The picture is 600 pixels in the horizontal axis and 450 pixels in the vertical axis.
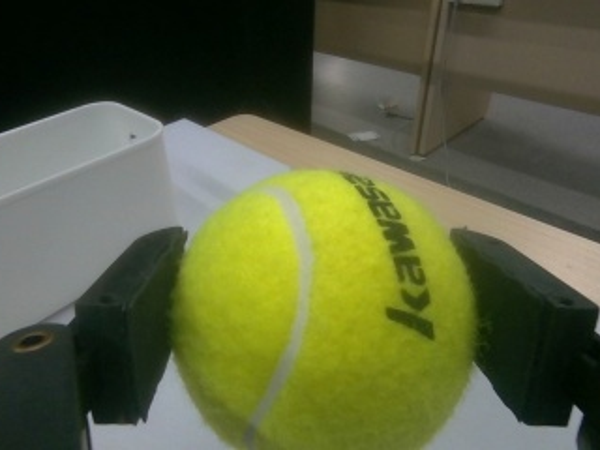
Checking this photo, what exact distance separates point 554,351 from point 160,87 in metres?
1.38

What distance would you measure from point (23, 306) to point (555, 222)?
1.62 m

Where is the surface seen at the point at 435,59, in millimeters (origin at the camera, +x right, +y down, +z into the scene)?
(510, -626, 1557)

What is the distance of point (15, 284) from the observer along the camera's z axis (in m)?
0.24

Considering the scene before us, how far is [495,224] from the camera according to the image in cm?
37.2

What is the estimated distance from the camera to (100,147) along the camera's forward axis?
1.083ft

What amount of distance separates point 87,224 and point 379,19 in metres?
1.69

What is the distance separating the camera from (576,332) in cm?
6.8

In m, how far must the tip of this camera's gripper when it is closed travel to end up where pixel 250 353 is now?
0.05

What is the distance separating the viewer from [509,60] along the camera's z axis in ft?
4.68

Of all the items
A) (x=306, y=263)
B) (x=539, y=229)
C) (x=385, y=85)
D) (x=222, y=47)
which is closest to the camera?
(x=306, y=263)

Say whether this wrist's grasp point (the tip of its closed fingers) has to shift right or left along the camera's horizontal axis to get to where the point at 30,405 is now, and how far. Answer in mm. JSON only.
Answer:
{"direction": "left", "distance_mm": 35}

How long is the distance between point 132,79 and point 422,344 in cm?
133.5

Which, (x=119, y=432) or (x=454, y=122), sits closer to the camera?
(x=119, y=432)

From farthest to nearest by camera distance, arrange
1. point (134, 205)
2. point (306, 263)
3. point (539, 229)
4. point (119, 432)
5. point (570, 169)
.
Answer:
point (570, 169), point (539, 229), point (134, 205), point (119, 432), point (306, 263)

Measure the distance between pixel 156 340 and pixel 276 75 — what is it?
1.44 m

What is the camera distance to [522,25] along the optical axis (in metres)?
1.35

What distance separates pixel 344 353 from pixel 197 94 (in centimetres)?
144.8

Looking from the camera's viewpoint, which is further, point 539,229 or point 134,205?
point 539,229

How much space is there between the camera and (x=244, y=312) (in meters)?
0.07

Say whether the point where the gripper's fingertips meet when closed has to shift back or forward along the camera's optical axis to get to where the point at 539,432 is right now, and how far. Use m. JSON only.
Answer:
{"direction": "forward", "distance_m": 0.095}

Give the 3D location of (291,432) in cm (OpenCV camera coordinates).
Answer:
(-0.1, 3.5, 6.8)

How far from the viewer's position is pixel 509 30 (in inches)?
54.31

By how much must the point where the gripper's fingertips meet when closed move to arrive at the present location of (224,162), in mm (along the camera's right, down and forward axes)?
(-84, -74, 319)

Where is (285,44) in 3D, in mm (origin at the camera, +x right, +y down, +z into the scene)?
(-47, -589, 1321)

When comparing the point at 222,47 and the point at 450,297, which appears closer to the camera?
the point at 450,297

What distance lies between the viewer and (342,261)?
63 mm
